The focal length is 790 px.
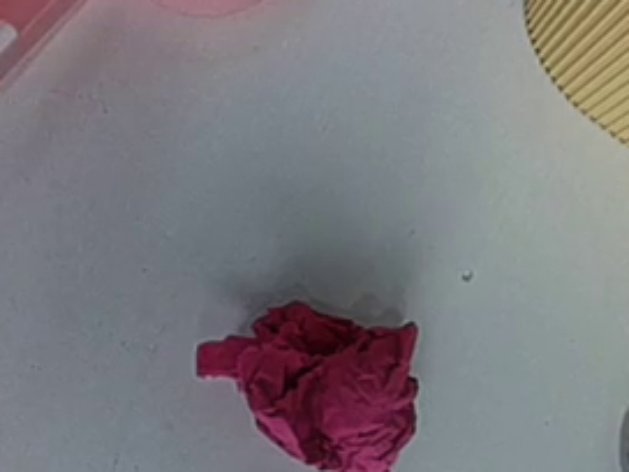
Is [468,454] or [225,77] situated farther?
[225,77]

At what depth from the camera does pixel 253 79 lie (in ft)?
0.960

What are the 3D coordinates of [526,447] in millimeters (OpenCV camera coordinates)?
(77, 77, 274)

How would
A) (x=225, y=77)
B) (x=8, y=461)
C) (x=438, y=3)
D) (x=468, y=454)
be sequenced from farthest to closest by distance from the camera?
(x=438, y=3), (x=225, y=77), (x=468, y=454), (x=8, y=461)

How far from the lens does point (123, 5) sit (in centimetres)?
29.2

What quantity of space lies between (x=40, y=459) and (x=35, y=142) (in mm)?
111

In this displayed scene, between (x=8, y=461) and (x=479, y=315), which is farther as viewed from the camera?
(x=479, y=315)

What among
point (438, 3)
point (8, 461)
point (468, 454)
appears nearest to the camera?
point (8, 461)

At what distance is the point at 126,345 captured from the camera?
0.859 ft

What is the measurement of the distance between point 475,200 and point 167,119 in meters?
0.119

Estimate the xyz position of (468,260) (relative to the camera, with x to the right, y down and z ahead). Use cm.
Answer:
(5.7, 0.9, 28.8)

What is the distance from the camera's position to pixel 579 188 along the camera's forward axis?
0.304m

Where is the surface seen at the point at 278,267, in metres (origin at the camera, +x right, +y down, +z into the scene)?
(-0.013, 0.011, 0.277)

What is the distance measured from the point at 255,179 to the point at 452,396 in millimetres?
105

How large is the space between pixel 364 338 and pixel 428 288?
4.0 cm

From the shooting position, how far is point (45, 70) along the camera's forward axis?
0.922 ft

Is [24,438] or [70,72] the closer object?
[24,438]

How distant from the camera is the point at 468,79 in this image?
12.09 inches

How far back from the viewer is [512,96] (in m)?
0.309

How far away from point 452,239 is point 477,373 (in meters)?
0.051

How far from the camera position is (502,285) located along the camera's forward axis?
28.8 cm

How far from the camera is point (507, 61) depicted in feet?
1.025

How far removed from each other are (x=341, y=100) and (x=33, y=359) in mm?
145
